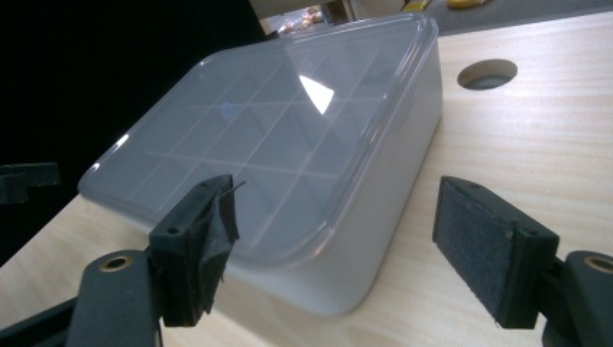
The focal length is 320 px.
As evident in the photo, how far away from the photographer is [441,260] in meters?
0.202

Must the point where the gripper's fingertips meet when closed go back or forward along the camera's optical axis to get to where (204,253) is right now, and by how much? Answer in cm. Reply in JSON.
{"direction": "back", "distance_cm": 3.7}

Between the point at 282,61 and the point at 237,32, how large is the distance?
3.080 ft

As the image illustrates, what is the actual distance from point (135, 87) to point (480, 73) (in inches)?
33.74

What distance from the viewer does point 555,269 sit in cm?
6.8

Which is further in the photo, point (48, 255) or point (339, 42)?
point (48, 255)

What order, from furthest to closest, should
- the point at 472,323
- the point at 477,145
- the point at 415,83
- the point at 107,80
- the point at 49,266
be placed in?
the point at 107,80, the point at 49,266, the point at 477,145, the point at 415,83, the point at 472,323

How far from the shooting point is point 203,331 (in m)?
0.243

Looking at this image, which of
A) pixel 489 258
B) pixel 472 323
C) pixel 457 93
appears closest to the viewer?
pixel 489 258

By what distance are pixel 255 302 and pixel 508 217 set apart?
0.687 feet

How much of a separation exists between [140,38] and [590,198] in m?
1.008

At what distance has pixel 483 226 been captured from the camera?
0.251 ft

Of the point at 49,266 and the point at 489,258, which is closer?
the point at 489,258

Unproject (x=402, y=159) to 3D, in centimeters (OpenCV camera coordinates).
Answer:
(6.5, -0.9, 21.2)

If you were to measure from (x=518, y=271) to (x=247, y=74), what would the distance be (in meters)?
0.331

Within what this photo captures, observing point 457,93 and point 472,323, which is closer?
point 472,323

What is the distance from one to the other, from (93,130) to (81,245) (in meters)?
0.491

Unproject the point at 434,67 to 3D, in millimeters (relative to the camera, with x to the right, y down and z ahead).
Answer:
(99, -82, 242)

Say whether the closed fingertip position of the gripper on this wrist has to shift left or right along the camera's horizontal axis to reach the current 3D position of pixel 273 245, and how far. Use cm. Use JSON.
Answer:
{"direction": "left", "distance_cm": 2.5}

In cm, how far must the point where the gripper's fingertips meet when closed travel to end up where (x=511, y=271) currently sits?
5.9

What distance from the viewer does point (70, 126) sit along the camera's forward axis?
748 millimetres

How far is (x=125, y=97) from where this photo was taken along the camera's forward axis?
84.2 centimetres

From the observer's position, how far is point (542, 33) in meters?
0.297

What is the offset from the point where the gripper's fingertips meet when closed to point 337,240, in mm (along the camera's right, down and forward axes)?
(7, 27, 46)

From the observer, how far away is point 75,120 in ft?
2.485

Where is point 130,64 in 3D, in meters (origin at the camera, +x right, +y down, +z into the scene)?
(-0.477, -0.297, 0.851)

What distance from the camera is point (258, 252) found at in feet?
0.535
